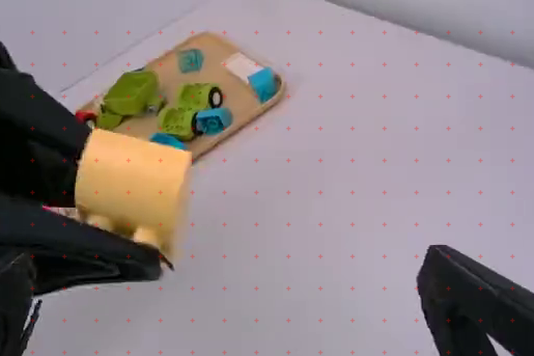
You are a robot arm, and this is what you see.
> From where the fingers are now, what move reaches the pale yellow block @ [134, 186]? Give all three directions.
The fingertips need to go 2.8 cm to the left, 0.3 cm up and 2.9 cm forward.
